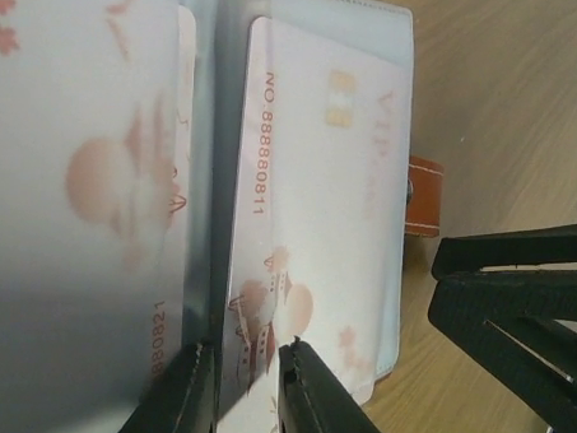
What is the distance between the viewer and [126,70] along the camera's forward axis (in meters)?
0.07

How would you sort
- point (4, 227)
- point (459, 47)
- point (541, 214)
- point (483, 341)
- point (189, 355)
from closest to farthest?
point (4, 227), point (189, 355), point (483, 341), point (459, 47), point (541, 214)

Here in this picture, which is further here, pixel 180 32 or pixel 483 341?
pixel 483 341

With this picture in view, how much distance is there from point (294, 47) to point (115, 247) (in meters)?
0.05

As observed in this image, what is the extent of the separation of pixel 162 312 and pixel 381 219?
0.06m

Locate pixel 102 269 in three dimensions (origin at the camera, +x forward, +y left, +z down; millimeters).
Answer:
(74, 28, 8)

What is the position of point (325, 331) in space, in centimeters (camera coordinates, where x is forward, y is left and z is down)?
(11.5, -0.8, 2.6)

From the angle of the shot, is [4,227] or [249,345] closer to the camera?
[4,227]

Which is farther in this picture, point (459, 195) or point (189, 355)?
point (459, 195)

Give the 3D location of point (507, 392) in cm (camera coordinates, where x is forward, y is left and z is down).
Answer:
(27.6, -11.4, 9.2)

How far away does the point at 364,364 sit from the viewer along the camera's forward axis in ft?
0.43

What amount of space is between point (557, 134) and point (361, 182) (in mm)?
230

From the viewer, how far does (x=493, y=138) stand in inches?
8.63

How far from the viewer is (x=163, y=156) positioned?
0.257ft

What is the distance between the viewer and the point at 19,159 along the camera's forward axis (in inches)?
2.49

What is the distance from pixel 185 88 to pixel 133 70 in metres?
0.01

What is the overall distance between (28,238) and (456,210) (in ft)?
0.54

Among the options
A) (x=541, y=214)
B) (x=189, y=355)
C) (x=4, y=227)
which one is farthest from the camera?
(x=541, y=214)

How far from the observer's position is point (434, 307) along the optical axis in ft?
0.49

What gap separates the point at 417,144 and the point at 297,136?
0.08m

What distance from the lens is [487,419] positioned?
0.25m

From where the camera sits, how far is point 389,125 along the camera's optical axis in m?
0.12

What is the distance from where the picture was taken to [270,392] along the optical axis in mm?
104
